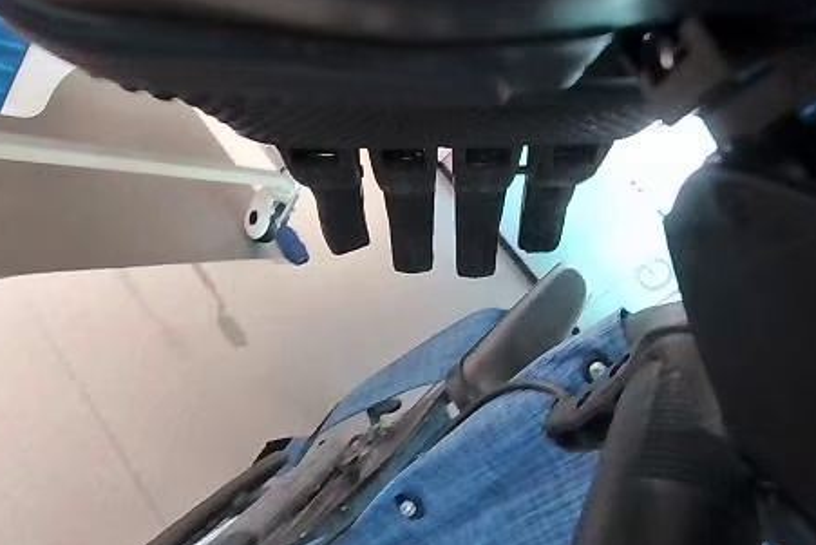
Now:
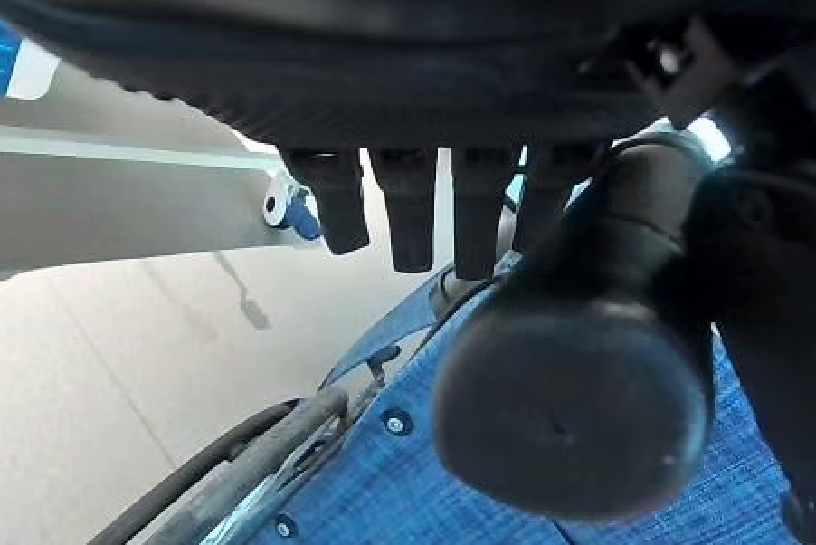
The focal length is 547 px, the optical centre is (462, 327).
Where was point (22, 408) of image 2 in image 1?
out of view
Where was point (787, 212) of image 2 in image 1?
on the gripper
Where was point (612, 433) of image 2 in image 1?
on the gripper
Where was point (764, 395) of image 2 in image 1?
on the gripper
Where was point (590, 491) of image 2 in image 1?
on the gripper
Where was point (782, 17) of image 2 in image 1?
on the gripper
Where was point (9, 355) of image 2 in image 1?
out of view
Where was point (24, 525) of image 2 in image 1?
out of view
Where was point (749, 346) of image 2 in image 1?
on the gripper
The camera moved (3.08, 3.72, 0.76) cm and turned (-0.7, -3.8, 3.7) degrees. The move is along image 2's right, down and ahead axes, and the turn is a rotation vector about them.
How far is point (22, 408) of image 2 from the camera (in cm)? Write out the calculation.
Same point in image 1: out of view, so can't triangulate
Depth ≈ 61.3 cm
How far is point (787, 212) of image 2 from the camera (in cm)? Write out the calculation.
Same point in image 1: it moves with the camera, so can't triangulate
Depth ≈ 5.2 cm
